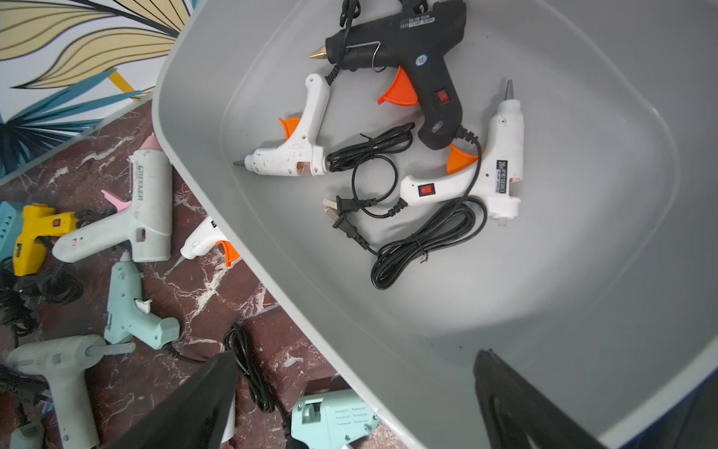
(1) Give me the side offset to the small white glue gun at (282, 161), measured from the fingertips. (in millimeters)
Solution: Left: 82 mm.
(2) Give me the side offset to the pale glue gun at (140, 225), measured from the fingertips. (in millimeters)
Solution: Left: 270 mm.
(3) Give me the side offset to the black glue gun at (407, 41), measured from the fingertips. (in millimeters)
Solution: Right: 53 mm.
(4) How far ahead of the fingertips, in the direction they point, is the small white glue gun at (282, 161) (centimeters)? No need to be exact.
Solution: Around 22 cm.
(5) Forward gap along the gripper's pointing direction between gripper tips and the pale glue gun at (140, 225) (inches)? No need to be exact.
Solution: Around 9 in.
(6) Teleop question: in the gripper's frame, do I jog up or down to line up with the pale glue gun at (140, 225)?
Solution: Down.
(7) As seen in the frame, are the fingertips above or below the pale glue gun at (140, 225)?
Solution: Below.
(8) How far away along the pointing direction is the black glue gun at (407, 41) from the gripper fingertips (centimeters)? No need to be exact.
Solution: Around 24 cm.
